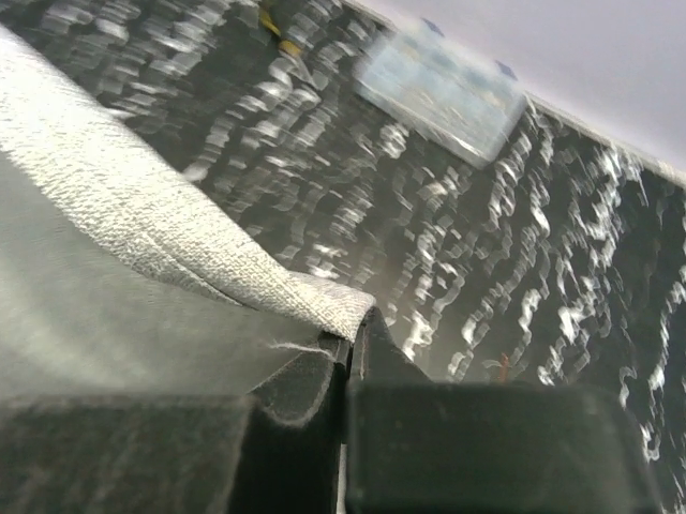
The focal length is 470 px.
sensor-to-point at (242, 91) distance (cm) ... 61.5
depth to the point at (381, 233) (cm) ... 56.1
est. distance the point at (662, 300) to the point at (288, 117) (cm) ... 54.1
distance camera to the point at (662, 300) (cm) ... 56.8
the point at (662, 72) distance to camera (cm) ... 55.9
